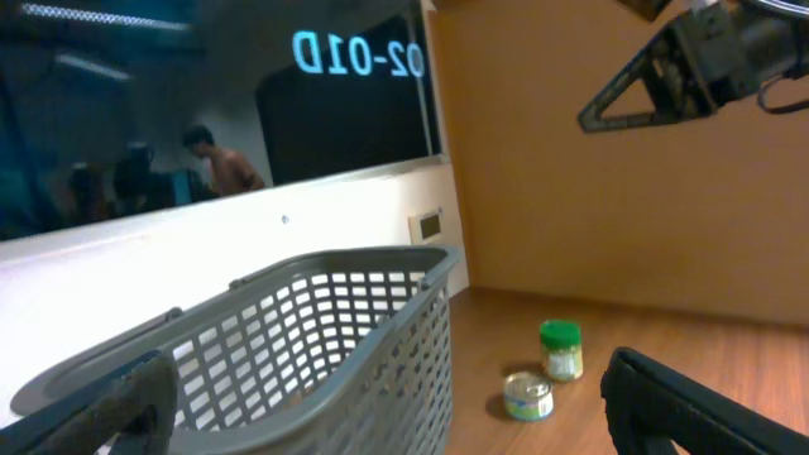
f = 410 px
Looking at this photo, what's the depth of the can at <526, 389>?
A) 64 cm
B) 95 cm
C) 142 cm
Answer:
A) 64 cm
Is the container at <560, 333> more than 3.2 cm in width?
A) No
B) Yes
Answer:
B) Yes
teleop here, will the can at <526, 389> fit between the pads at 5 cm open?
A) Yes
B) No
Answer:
B) No
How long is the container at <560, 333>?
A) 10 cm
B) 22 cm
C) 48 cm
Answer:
A) 10 cm
